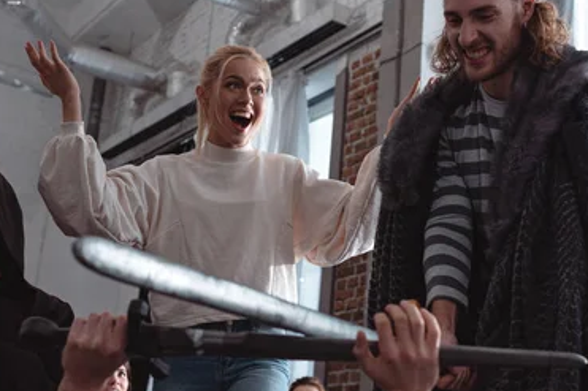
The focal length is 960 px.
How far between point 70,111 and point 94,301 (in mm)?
6041

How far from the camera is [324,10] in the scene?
5665 mm

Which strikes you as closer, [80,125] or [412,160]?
[412,160]

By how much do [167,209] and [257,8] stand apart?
177 inches

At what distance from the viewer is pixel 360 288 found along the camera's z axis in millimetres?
5021

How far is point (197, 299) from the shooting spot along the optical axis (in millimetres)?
780

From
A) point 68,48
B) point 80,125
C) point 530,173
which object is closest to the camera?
point 530,173

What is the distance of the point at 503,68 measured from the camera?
5.50 feet

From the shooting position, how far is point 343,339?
0.94 meters

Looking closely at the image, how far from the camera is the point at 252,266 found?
2.12 metres

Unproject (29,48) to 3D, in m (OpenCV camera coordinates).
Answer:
(-0.56, -0.31, 2.07)

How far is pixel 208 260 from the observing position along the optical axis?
6.97ft

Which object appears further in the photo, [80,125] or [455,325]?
[80,125]

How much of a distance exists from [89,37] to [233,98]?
664 centimetres

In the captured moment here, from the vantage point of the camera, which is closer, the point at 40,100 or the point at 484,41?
the point at 484,41

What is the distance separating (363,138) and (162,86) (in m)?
2.81

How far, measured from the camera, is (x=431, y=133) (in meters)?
1.71

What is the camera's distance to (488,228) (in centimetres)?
157

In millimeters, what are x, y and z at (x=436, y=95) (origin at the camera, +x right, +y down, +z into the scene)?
(260, -182, 1760)

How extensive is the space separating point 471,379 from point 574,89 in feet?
1.65

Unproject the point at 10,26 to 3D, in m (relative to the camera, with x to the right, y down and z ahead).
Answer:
(-2.43, -1.45, 8.33)

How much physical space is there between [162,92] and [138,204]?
5.62 m

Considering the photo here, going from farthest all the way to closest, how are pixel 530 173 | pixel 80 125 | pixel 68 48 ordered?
pixel 68 48 → pixel 80 125 → pixel 530 173
